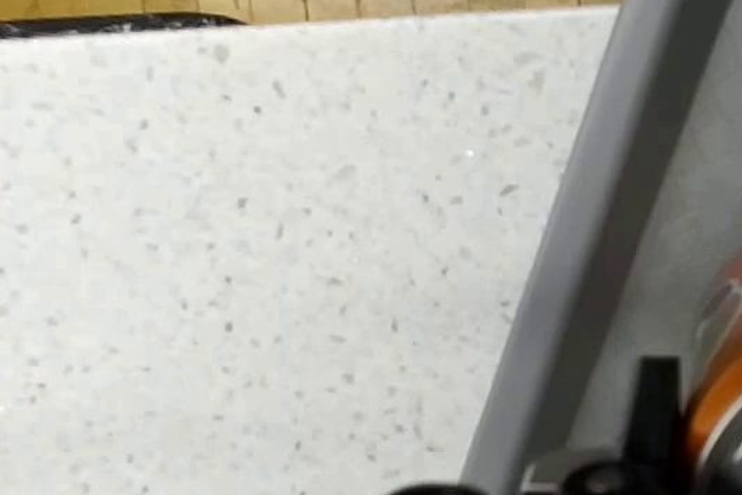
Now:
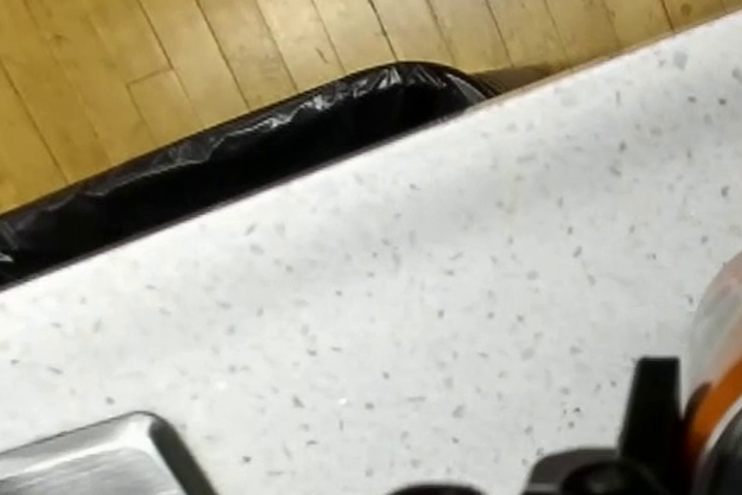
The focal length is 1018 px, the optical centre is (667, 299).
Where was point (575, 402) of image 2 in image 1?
[42, 376]
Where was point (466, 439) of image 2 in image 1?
out of view
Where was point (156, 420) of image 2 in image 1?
out of view
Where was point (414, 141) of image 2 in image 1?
out of view
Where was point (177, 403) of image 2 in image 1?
out of view
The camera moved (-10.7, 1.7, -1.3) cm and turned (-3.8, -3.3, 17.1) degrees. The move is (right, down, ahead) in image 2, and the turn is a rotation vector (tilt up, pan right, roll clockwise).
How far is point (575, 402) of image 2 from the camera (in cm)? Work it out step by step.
Match in image 1: (42, 376)
Lens distortion: small
With the camera's turn undone = (42, 376) rotated by (3.8, 3.3, -17.1) degrees = (162, 473)
Shift in x = 162 - 575 = -413 px
Pixels from centre = 162 - 667 = -505 px
Depth = (focal length * move right - pixels from centre * move ahead) / shift = (1018 * (-10.7) - (-505) * (-1.3)) / (-413) = (-10892.6 - 656.5) / (-413) = -11549.1 / (-413) = 28.0 cm
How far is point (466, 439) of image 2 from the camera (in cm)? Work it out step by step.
Match in image 1: out of view, so can't triangulate
Estimated depth ≈ 28.4 cm
